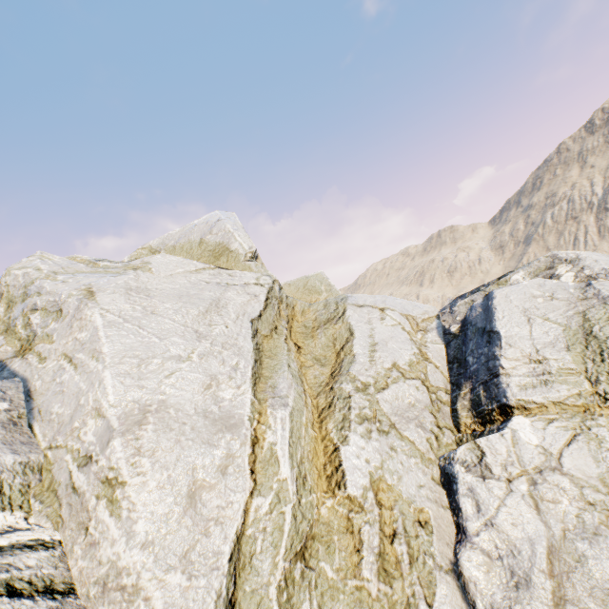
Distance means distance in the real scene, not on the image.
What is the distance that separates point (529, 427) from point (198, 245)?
947 cm

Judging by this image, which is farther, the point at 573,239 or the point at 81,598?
the point at 573,239

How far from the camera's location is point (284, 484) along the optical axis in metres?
4.48

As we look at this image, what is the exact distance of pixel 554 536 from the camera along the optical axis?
411cm

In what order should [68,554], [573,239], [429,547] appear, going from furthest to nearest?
[573,239] > [429,547] > [68,554]

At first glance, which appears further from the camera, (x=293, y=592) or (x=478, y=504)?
(x=478, y=504)

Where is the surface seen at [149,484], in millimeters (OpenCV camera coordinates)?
(-1961, 2287, 3861)

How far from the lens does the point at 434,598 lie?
4109 millimetres

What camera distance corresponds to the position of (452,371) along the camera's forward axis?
7.77 metres

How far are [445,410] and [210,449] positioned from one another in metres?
5.27

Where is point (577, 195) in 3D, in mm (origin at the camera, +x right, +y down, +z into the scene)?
(54334, -21715, 60688)

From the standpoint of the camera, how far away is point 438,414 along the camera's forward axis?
6.82 meters

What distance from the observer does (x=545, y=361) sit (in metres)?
5.77

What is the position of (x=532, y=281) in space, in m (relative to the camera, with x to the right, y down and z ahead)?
(5.24, -0.54, 7.01)

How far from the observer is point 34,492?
418cm

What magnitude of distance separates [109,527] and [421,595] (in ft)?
13.4

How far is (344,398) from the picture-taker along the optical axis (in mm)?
6270

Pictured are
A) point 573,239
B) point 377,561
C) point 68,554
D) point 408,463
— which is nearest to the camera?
point 68,554

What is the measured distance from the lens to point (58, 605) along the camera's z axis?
3178mm

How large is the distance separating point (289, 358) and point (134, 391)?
3.34 metres

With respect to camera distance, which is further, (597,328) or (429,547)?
(597,328)

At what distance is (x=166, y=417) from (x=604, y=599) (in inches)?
238

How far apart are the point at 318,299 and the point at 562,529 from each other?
459 inches
